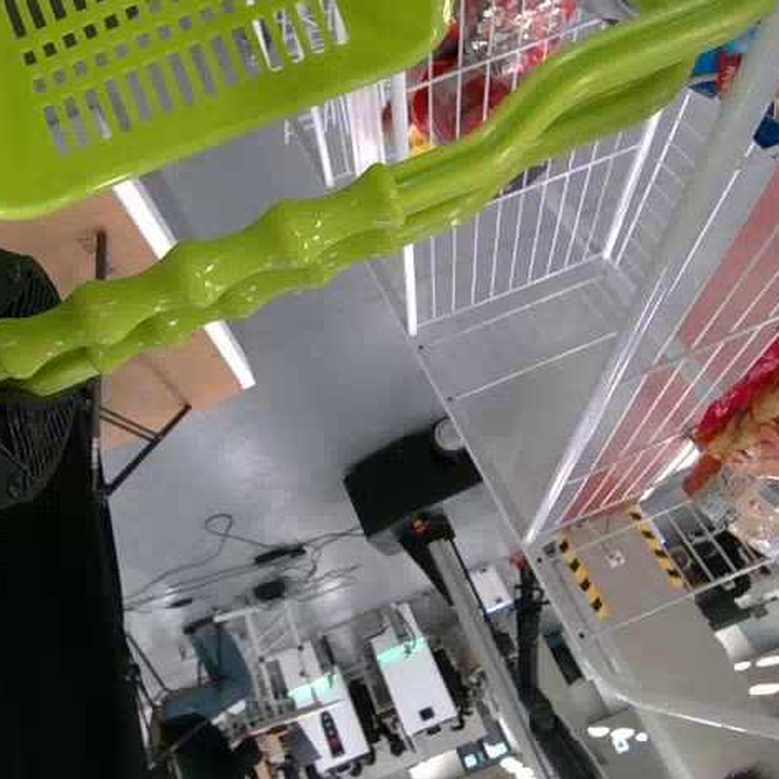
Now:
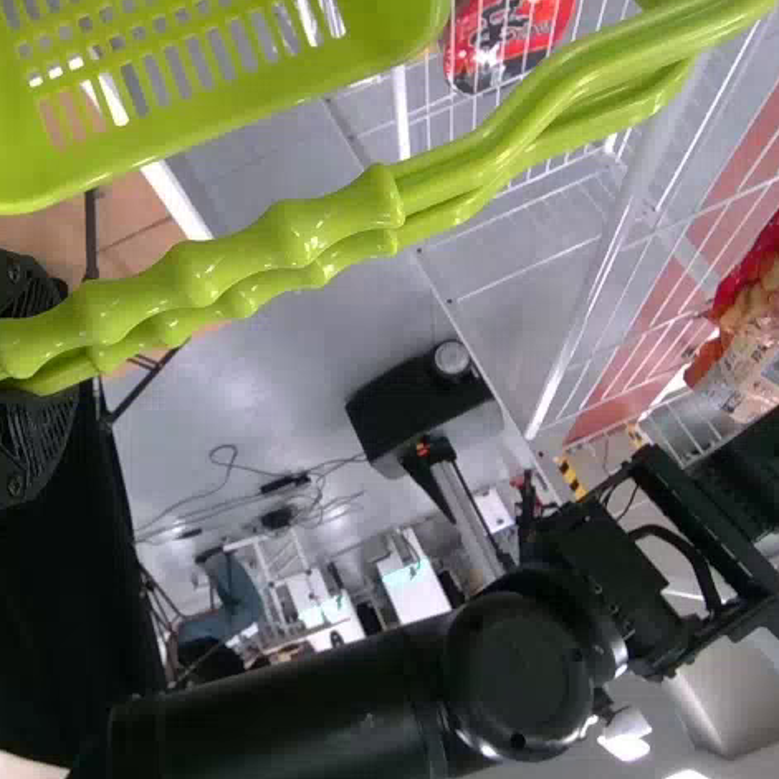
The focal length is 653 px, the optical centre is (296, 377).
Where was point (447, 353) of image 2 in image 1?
[447, 430]
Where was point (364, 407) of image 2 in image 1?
[362, 479]
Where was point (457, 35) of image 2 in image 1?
hidden
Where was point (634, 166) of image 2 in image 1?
[626, 316]
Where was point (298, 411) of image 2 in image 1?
[296, 482]
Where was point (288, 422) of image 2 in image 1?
[285, 493]
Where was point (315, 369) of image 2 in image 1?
[314, 442]
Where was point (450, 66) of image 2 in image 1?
hidden
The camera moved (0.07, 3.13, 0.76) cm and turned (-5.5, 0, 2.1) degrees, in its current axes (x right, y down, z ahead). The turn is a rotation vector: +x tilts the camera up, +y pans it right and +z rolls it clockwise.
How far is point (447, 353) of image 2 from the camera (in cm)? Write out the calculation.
Same point in image 1: (447, 430)
Lens distortion: small
Corrected for the turn = (447, 430) rotated by (5.5, 0, -2.1) degrees = (447, 362)
Shift in y = 362 − 353 = 9 px, too small to triangulate
Estimated depth ≈ 246.7 cm
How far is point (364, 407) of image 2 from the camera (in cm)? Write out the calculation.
Same point in image 1: (362, 479)
Lens distortion: small
Corrected for the turn = (362, 479) rotated by (5.5, 0, -2.1) degrees = (364, 413)
Shift in y = 413 − 407 = 6 px, too small to triangulate
Estimated depth ≈ 259.6 cm
